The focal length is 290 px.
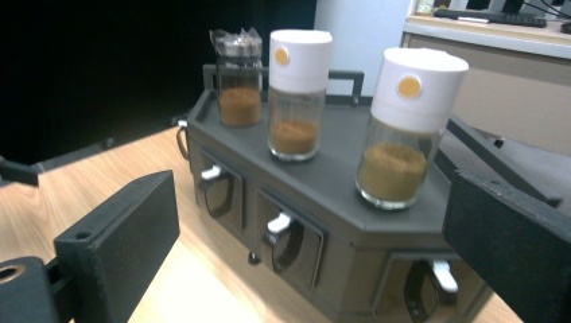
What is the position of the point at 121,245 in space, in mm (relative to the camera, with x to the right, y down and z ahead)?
(-38, 20, 68)

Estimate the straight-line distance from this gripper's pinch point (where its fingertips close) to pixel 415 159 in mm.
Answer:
151

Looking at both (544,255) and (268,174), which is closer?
(544,255)

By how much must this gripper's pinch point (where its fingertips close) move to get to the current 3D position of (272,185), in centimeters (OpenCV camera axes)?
(-2.1, 1.7, 17.8)

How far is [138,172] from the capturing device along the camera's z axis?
0.549 meters

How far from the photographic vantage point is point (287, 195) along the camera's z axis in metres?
0.279

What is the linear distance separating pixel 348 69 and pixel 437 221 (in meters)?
1.521

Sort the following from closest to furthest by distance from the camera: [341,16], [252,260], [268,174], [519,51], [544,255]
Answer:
[544,255] → [268,174] → [252,260] → [519,51] → [341,16]

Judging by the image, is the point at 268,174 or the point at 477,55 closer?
the point at 268,174

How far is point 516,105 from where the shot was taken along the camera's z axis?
1.237m

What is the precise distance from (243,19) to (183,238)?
138.0 cm

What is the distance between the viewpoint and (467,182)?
0.086 meters

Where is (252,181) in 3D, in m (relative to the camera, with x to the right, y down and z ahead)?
(-0.035, 0.021, 0.314)

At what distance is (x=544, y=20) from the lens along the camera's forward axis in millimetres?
1277

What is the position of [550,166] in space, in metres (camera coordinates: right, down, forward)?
(1.561, 0.027, 1.712)

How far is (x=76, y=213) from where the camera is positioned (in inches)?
17.97

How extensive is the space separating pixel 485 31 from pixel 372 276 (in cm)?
134.8

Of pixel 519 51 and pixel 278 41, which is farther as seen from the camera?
pixel 519 51

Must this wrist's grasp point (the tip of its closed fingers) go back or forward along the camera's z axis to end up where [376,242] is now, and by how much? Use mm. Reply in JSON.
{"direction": "forward", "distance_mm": 121}

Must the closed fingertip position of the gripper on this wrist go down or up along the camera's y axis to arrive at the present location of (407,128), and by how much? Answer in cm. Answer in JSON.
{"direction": "up", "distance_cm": 3.1}

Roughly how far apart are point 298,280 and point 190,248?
0.558ft

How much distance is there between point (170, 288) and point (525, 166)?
2.070 meters

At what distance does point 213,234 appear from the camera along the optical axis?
1.409 ft

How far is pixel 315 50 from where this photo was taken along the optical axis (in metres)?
0.260

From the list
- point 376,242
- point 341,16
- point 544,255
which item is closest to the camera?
point 544,255

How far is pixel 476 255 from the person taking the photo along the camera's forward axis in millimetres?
85

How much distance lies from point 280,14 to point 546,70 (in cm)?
121.2
